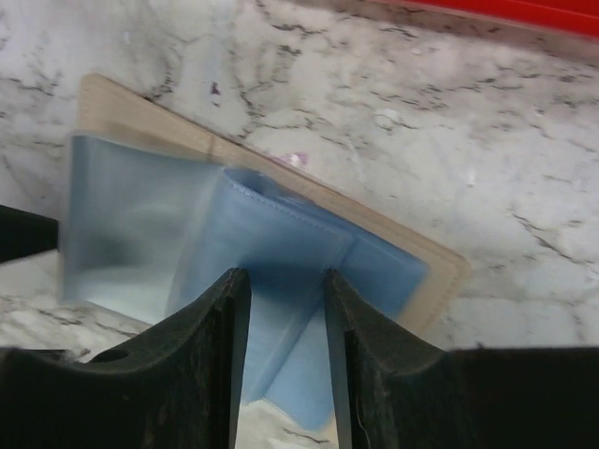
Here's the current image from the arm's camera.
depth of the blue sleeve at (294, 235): 5.6 in
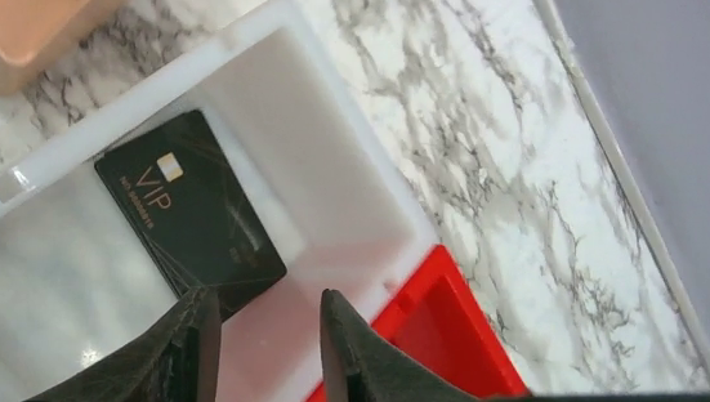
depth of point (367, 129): 8.9 in
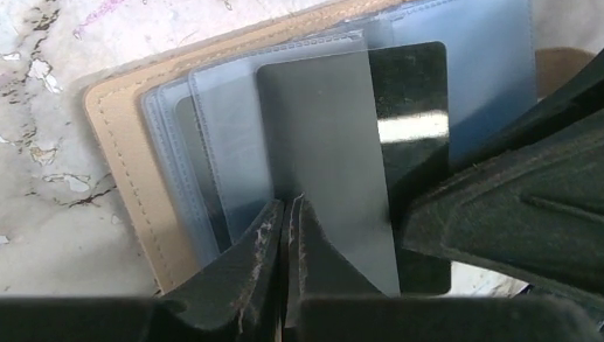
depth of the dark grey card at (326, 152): 5.8 in
